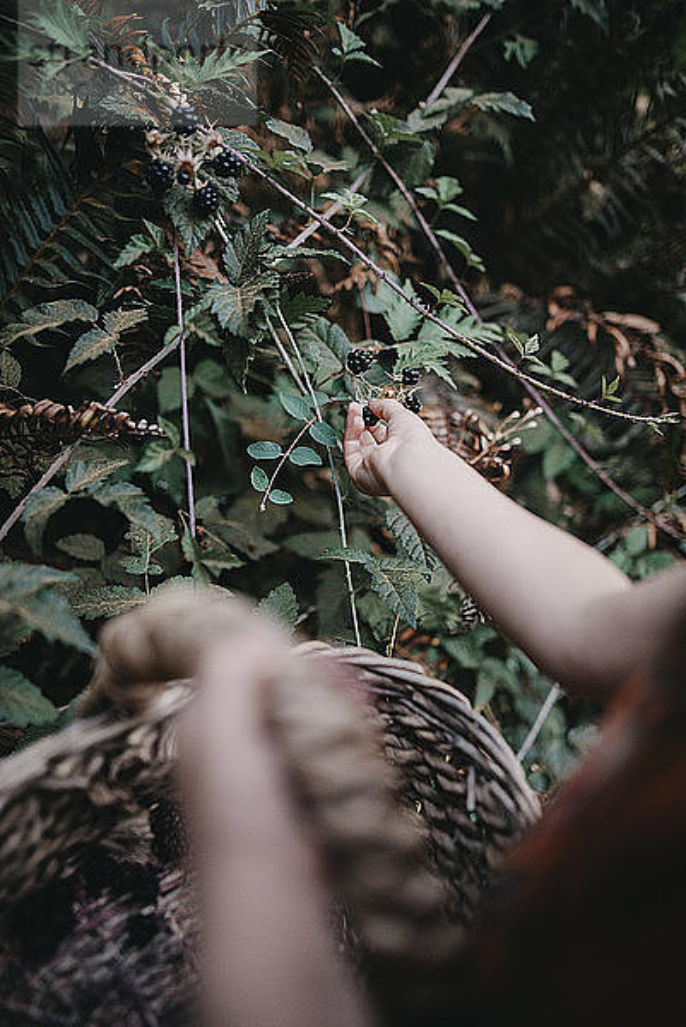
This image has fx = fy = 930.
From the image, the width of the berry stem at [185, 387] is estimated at 0.3 centimeters.
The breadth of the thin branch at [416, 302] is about 0.5 centimeters.
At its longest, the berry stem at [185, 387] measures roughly 29.8 centimeters.
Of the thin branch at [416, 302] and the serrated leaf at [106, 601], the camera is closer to the serrated leaf.
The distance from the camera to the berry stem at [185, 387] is 95.0 centimeters.
